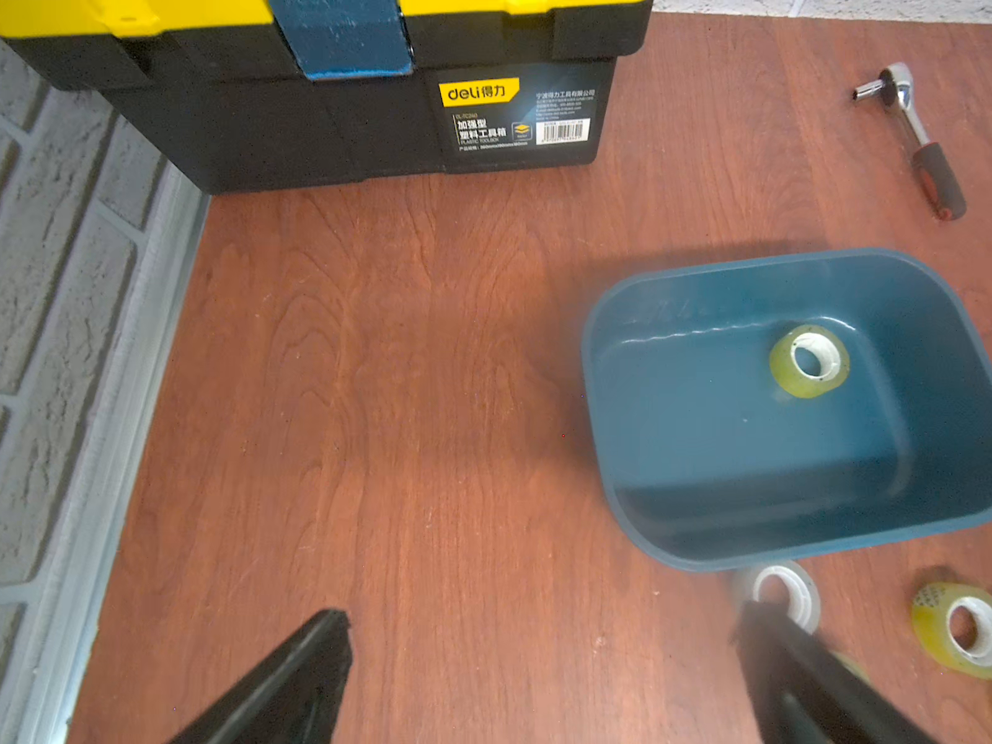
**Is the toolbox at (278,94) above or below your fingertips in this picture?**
The toolbox at (278,94) appears above the fingertips in the picture.

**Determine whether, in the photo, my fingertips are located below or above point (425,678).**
The fingertips appear above point (425,678) in the photo.

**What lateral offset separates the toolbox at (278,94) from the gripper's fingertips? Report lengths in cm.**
The horizontal offset in the image from the tool tip to the toolbox at (278,94) is 17.6 cm to the left.

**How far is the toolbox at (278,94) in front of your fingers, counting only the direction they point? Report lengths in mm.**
Along the tool axis, the toolbox at (278,94) sits beyond the tool tip by 259 mm.

